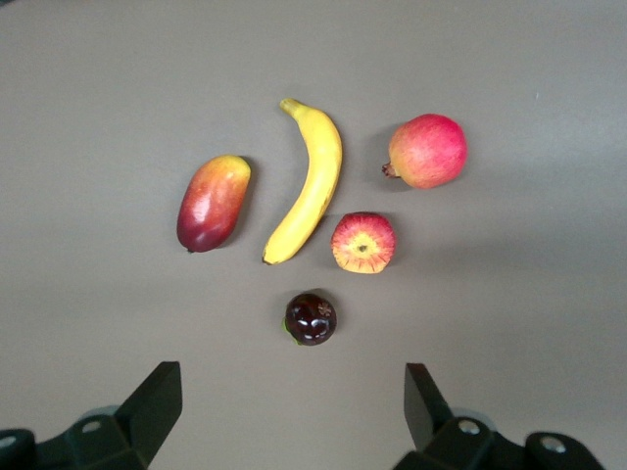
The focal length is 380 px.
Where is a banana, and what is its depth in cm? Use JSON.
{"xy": [320, 136], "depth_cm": 40.9}
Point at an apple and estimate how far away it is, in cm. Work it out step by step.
Position in the image: (364, 237)
Opposite edges: (331, 239), (395, 244)
Span in pixels = √((395 - 331)² + (244 - 239)²) = 64 px
True span ≈ 6.6 cm
Distance = focal length × true span / span in pixels = 380 × 6.6 / 64 = 39.2 cm
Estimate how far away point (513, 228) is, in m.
0.43
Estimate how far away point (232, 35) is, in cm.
44.0
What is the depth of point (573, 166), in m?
0.42
